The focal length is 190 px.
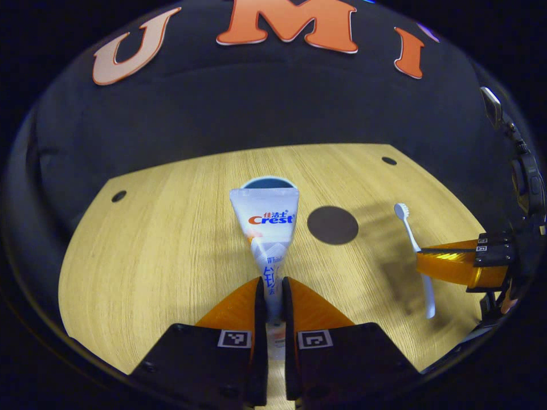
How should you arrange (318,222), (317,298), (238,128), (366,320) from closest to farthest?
(317,298)
(366,320)
(318,222)
(238,128)

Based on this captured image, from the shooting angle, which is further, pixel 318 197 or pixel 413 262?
pixel 318 197

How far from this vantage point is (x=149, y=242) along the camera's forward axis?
0.998ft

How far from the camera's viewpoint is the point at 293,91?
0.401m

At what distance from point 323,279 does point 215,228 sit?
0.219 meters

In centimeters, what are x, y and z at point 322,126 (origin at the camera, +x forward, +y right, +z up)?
(51.7, 15.6, 28.4)

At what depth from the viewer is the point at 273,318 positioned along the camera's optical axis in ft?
0.340

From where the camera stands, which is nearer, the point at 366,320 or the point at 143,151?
the point at 366,320

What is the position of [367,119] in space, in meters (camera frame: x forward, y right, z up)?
(0.479, 0.306, 0.321)

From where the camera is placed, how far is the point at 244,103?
0.410 meters

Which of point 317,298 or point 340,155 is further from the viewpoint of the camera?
point 340,155

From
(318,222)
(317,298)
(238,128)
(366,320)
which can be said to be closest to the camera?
(317,298)

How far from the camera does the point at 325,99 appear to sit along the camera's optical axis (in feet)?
1.436

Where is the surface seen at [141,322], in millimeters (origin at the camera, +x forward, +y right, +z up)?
(178, -219, -218)

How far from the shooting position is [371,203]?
0.373 meters

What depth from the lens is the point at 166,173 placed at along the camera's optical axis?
0.476 metres

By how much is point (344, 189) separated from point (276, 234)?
327 mm

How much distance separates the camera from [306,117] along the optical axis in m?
0.482

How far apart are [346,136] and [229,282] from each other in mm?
582

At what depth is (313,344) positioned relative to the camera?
2.17 inches

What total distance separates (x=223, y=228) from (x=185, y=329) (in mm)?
276

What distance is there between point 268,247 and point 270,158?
0.425m

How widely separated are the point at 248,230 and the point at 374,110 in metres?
0.598
